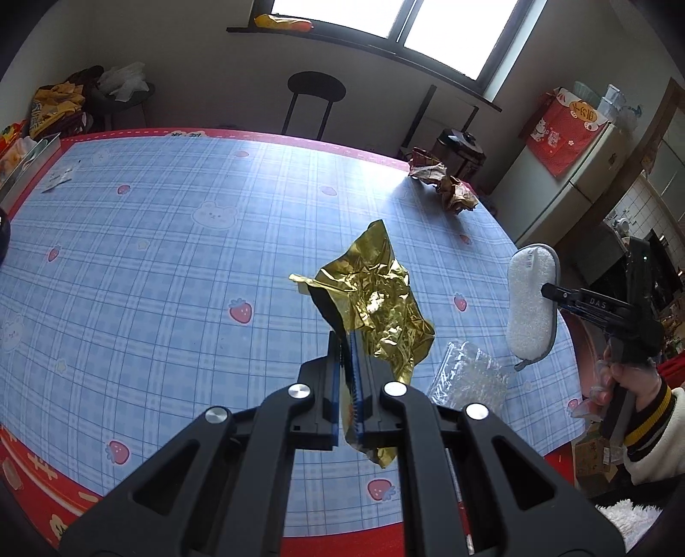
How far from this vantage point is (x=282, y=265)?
0.316 m

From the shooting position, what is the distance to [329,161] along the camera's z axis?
1.600ft

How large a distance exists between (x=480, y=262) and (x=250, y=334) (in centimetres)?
40.4

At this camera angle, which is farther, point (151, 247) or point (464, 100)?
point (464, 100)

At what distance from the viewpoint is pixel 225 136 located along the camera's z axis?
45.5 cm

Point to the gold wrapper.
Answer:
(377,300)

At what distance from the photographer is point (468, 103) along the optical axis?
3.922 ft

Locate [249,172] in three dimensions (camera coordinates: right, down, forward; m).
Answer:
(-0.158, -0.172, 0.403)

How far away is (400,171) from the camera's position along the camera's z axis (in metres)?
0.547

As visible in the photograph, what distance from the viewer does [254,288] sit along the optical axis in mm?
286

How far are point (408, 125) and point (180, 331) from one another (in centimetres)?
151.6

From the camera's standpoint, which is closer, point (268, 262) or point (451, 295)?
point (268, 262)

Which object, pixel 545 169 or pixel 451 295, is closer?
pixel 451 295

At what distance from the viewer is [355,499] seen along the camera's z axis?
0.597ft

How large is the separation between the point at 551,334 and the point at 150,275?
0.495 meters

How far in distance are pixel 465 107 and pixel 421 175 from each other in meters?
1.256

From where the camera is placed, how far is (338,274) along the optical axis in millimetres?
152

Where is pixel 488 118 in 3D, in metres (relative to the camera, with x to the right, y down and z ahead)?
(0.934, -1.001, 1.289)
